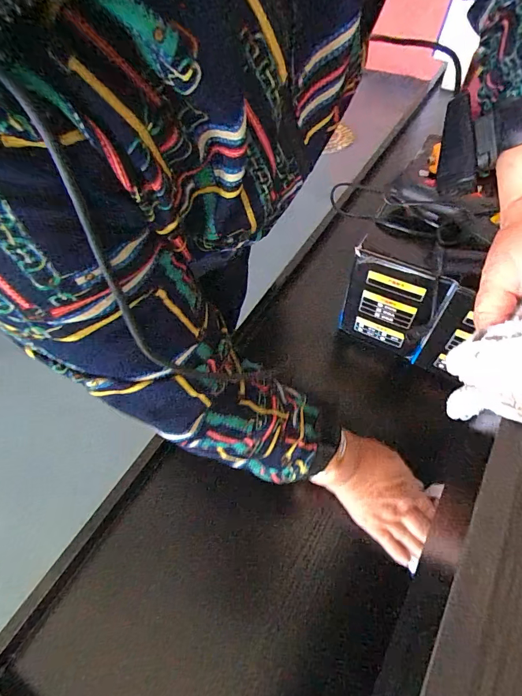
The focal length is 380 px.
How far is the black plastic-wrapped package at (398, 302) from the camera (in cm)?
52.1
